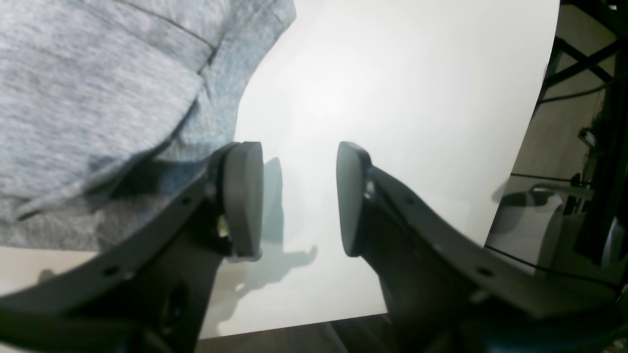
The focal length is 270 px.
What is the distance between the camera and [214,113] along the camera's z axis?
161 mm

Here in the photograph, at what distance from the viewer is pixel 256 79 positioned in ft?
0.562

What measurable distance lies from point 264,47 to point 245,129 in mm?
52

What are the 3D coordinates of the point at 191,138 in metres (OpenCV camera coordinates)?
(-0.073, -0.023, 0.158)

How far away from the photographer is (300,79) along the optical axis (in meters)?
0.184

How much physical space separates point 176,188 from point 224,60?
0.266 ft

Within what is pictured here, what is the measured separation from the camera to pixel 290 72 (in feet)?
0.590

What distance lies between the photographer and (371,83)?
0.678 ft

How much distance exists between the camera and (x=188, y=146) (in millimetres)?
159

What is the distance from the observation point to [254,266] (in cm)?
20.8

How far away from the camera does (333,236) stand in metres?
0.231

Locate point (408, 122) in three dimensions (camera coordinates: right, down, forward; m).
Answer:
(0.081, -0.047, 0.232)

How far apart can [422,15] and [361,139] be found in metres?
0.105

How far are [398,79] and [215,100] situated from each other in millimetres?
142

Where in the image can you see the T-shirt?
(83, 98)

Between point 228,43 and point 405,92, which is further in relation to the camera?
point 405,92
